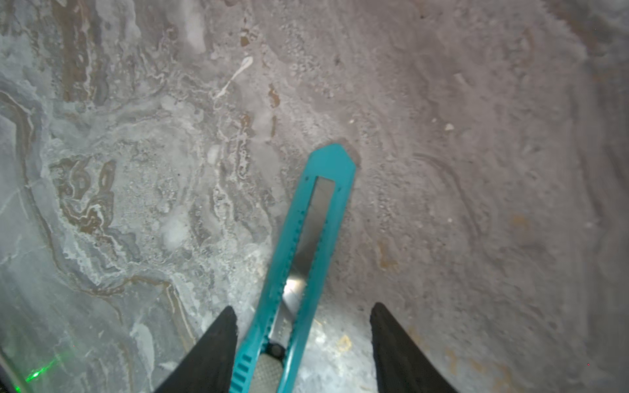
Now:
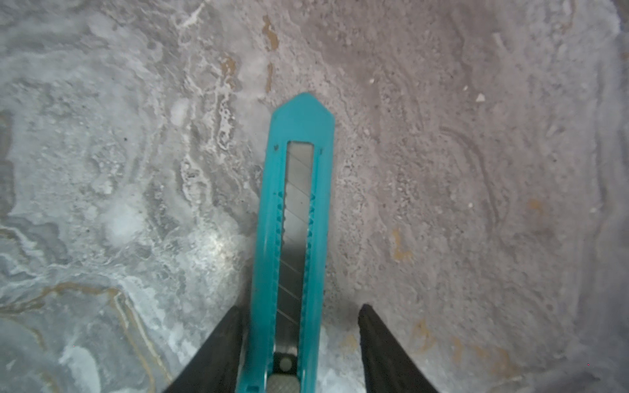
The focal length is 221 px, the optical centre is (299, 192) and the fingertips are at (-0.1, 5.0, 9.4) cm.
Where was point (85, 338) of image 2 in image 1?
[146, 318]
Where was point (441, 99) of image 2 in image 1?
[413, 130]
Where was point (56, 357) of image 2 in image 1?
[128, 331]
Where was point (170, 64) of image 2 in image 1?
[208, 122]
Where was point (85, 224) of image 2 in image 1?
[151, 234]
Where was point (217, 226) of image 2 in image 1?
[236, 236]
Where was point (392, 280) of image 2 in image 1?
[380, 287]
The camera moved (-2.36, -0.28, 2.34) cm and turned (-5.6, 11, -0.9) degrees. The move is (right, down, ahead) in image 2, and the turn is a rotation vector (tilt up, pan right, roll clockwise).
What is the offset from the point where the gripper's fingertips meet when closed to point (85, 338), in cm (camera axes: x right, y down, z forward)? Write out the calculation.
Match in image 1: (146, 318)
Lens distortion: small
With the camera's turn undone = (146, 318) rotated by (5.6, -11, 0.9) degrees = (82, 306)
Shift in y = 306 - 338 = -32 px
Pixels from centre = 306 - 192 = 114 px
Depth = (focal length * move down - pixels from centre * move ahead) / shift = (221 * (-0.28) - 114 * 2.34) / (-32) = (-61.88 - 266.76) / (-32) = -328.64 / (-32) = 10.3 cm
Right of the camera: about -10.0 cm
Down from the camera: about 6.4 cm
From the fingertips = (right, down, depth) - fingertips = (-10.0, 6.4, 10.3) - (-0.1, 5.0, 9.4) = (-9.9, 1.4, 0.9) cm
Would the fingertips close on that exact spot? no
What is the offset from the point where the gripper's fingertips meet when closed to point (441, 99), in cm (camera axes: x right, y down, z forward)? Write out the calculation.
Match in image 1: (413, 130)
Lens distortion: small
With the camera's turn undone = (413, 130) rotated by (5.6, -11, 0.9) degrees = (367, 113)
Shift in x = 367 - 441 = -74 px
Pixels from centre = 367 - 299 = 68 px
Depth = (focal length * move right - pixels from centre * move ahead) / shift = (221 * (-2.36) - 68 * 2.34) / (-74) = (-521.56 - 159.12) / (-74) = -680.68 / (-74) = 9.2 cm
Right of the camera: about 6.0 cm
Down from the camera: about -3.7 cm
From the fingertips = (right, down, depth) - fingertips = (6.0, -3.7, 9.2) - (-0.1, 5.0, 9.4) = (6.1, -8.7, -0.2) cm
Would the fingertips close on that exact spot? no
